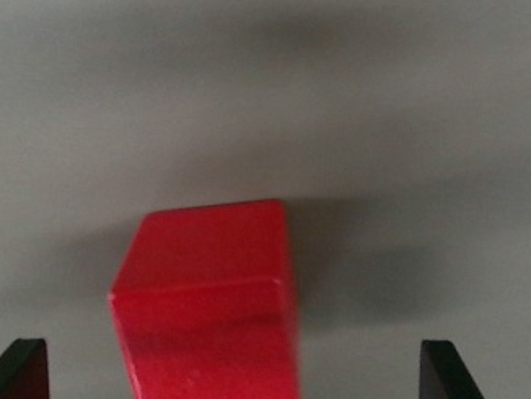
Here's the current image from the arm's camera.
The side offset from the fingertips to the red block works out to 11 millimetres to the left.
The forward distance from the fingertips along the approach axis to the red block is 20 millimetres.
